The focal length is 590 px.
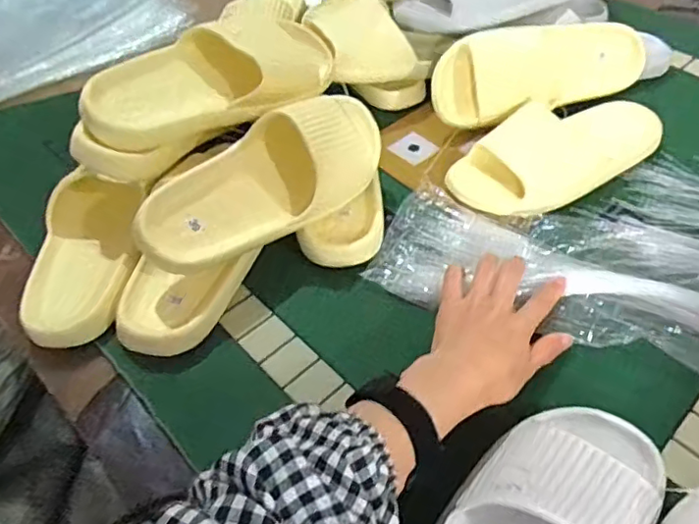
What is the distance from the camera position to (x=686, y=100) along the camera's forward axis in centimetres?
74.4

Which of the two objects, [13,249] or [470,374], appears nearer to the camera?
[470,374]

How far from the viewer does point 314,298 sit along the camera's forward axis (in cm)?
52.8

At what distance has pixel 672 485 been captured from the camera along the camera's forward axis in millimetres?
403

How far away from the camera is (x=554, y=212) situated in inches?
22.59

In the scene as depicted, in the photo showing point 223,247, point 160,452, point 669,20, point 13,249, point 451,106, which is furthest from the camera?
point 669,20

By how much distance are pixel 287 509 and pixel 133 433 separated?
229 millimetres

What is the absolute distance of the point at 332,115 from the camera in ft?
1.81

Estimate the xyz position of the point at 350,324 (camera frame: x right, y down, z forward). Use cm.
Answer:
(0.2, 5.3, 51.3)

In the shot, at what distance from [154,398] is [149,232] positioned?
0.13 metres

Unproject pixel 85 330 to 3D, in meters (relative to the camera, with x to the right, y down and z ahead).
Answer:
(-0.210, 0.054, 0.487)

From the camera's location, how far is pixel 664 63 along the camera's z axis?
2.373 feet

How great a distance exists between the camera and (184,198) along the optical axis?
49.7 cm

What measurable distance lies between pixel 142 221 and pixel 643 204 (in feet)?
1.56

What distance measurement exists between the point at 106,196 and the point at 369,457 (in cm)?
39.4

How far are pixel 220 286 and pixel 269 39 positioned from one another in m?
0.25

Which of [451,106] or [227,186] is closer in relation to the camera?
[227,186]

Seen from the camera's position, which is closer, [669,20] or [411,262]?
[411,262]

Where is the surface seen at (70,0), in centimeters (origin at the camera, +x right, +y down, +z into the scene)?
(-41.4, -39.0, 90.0)

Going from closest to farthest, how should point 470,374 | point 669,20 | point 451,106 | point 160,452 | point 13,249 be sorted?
1. point 470,374
2. point 160,452
3. point 13,249
4. point 451,106
5. point 669,20

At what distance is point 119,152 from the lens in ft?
1.82

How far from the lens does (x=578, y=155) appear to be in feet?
1.88

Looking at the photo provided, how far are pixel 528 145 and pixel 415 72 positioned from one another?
182 mm
